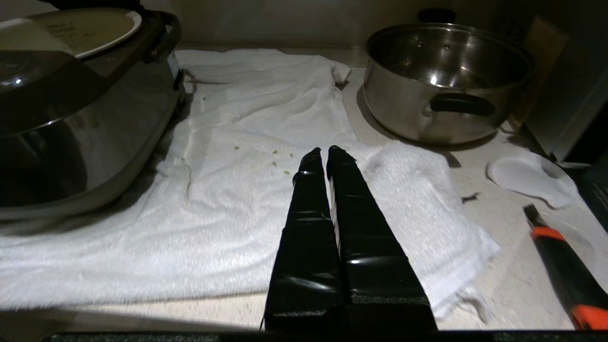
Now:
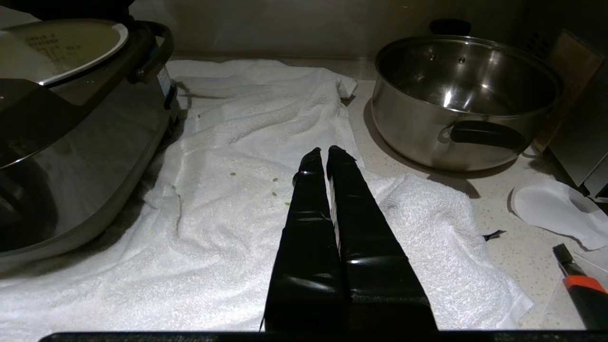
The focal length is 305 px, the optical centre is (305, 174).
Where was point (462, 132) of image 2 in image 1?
[440, 101]
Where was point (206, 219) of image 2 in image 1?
[213, 184]
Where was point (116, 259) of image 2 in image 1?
[134, 218]
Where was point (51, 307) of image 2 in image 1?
[79, 255]
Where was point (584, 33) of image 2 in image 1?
[553, 17]
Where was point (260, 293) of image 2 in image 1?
[263, 244]
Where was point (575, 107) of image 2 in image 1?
[546, 84]
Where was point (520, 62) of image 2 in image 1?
[499, 46]
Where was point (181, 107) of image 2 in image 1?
[187, 91]
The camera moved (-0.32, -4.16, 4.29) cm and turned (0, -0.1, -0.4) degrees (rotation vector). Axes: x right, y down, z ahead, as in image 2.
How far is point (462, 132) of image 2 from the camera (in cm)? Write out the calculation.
Same point in image 1: (440, 101)
Lens distortion: small
Without the rotation = (440, 101) rotated by (0, 0.1, 0.4) degrees = (441, 102)
Shift in y = 102 - 132 = -30 px
Pixels from centre = 102 - 174 = -72 px
Depth = (focal length * move down - pixels from centre * move ahead) / shift = (305 * (-4.16) - (-72) * 4.29) / (-30) = (-1268.8 - (-308.88)) / (-30) = -959.92 / (-30) = 32.0 cm
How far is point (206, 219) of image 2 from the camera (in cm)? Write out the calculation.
Same point in image 1: (213, 184)
Lens distortion: small
Without the rotation = (213, 184) rotated by (0, 0.1, 0.4) degrees = (214, 183)
Shift in y = 183 - 219 = -36 px
Pixels from centre = 183 - 174 = 9 px
Depth = (focal length * move down - pixels from centre * move ahead) / shift = (305 * (-4.16) - 9 * 4.29) / (-36) = (-1268.8 - 38.61) / (-36) = -1307.41 / (-36) = 36.3 cm
